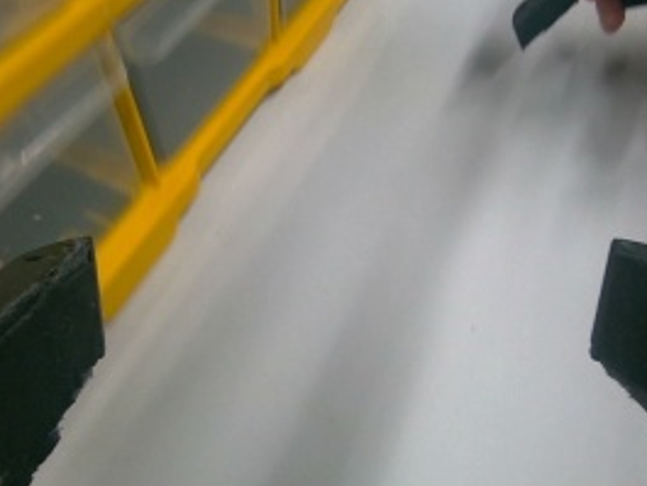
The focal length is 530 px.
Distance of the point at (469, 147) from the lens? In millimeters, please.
~294 mm
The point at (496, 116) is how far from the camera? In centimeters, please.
~30.9 cm
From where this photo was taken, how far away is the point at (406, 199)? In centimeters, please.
~27.2 cm
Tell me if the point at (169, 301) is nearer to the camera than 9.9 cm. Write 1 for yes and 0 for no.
0
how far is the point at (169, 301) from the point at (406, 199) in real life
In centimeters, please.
~12.7 cm
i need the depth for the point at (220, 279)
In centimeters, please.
~24.2 cm
